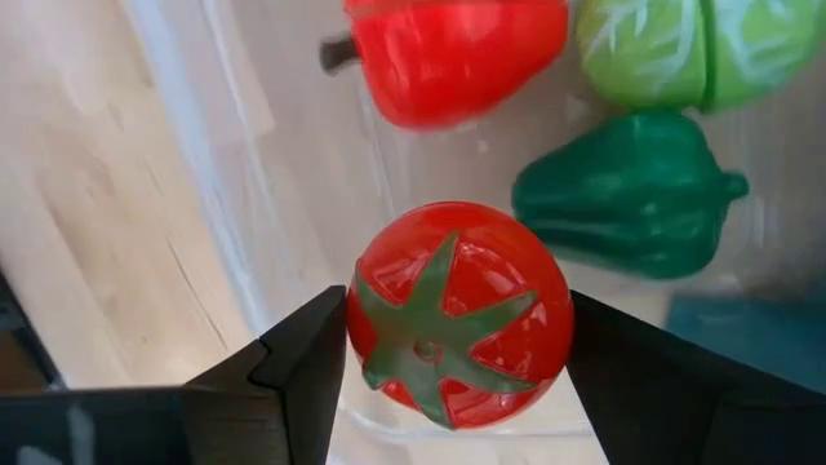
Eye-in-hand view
With the origin at the red pepper at (452, 52) and x increasing to the right in the image, is the green pepper at (633, 193)'s x coordinate positive or negative? -> positive
If the aim is to nudge the green pepper at (633, 193) so it ends up further from the red pepper at (452, 52), should the gripper contact the green pepper at (633, 193) on its right or left side from the camera's perspective? -> left
Which of the red tomato at (458, 310) or the green pepper at (633, 193) would a wiper moving upward from the image's bottom border reach sooner? -> the red tomato
